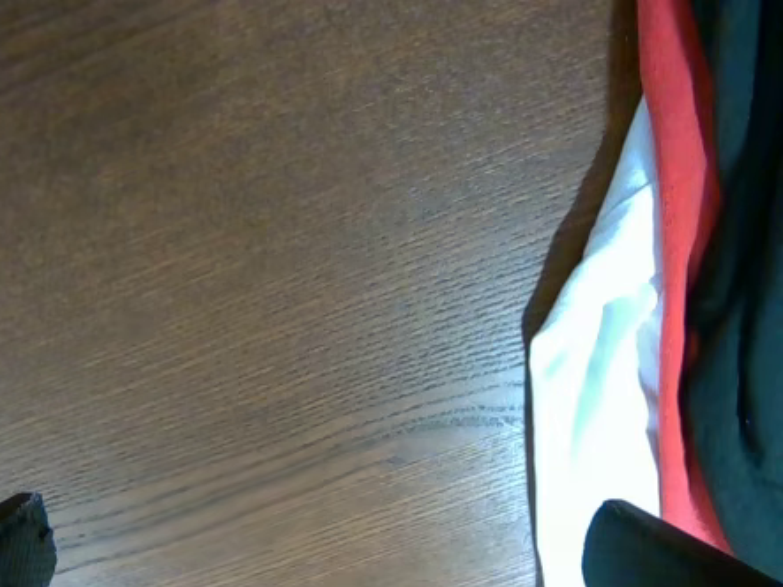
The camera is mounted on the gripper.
Please tell me if, in the camera image, the end effector must shift up or down to be aimed at the red garment near (674, 69).
up

Please estimate how far the red garment near (674, 69) lies ahead of the gripper tips along its pointing axis. Answer in mm. Just the number.
118

Which way to the red garment near (674, 69) from the tool tip, left or right?
right

How far left or right of the fingertips is the white garment near (596, 343)? Answer in mm. Just the number. Use signs: + is left.
-102

What's the approach distance from the fingertips to the white garment near (596, 343)? Answer in mm. Just the number.
117

